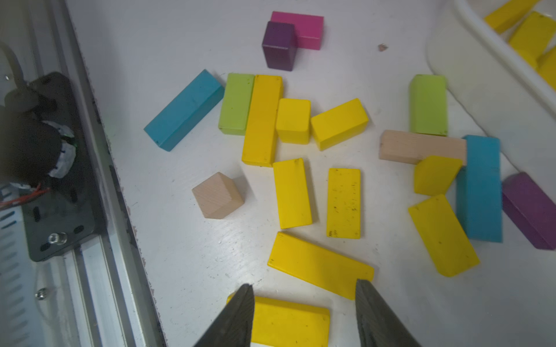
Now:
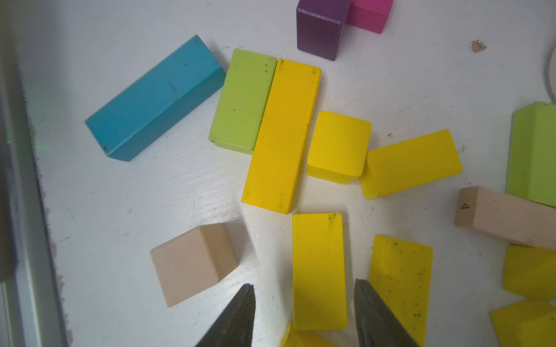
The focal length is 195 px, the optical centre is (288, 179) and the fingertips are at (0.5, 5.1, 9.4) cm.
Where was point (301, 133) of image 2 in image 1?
[272, 115]
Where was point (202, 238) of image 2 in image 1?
[220, 177]
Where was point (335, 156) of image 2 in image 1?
[291, 122]
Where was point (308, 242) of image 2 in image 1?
[283, 177]
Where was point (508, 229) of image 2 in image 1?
[406, 152]
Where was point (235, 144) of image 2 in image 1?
[234, 128]
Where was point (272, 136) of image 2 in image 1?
[255, 120]
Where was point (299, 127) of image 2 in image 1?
[271, 112]
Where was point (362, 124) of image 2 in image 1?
[305, 102]
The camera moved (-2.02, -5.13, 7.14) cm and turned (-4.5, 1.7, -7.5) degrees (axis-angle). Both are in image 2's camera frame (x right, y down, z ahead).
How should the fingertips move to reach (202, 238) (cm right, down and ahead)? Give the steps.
In image 1: (220, 177)
Lens distortion: small
With the camera's turn undone = (220, 177) rotated by (4.5, -1.7, 7.5) degrees = (215, 152)
Parallax in y = 152 - 238 = -86 px
Pixels from centre = 152 - 179 = -27 px
Depth = (focal length · move down - pixels from centre · move ahead) / parallax = (195 · (-5.13) - (-27) · 7.14) / (-86) = (-1000.35 - (-192.78)) / (-86) = -807.57 / (-86) = 9.4 cm
Right of the camera ≈ -4.2 cm
Down from the camera ≈ 2.7 cm
From the fingertips = (right, down, depth) - fingertips = (-4.2, 2.7, 9.4) - (0.5, 5.1, 9.4) = (-4.7, -2.4, 0.0) cm
Between the fingers? no
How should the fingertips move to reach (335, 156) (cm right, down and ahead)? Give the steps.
In image 1: (291, 122)
Lens distortion: small, but non-square pixels can throw off triangulation
Depth by eye ≈ 11.0 cm
Right of the camera = (x - centre x) · depth / focal length = (335 - 288) · 11.0 / 195 = 2.7 cm
Down from the camera = (y - centre y) · depth / focal length = (156 - 179) · 11.0 / 195 = -1.3 cm
From the fingertips = (right, down, depth) - fingertips = (2.7, -1.3, 11.0) - (0.5, 5.1, 9.4) = (2.2, -6.4, 1.6) cm
Between the fingers? no
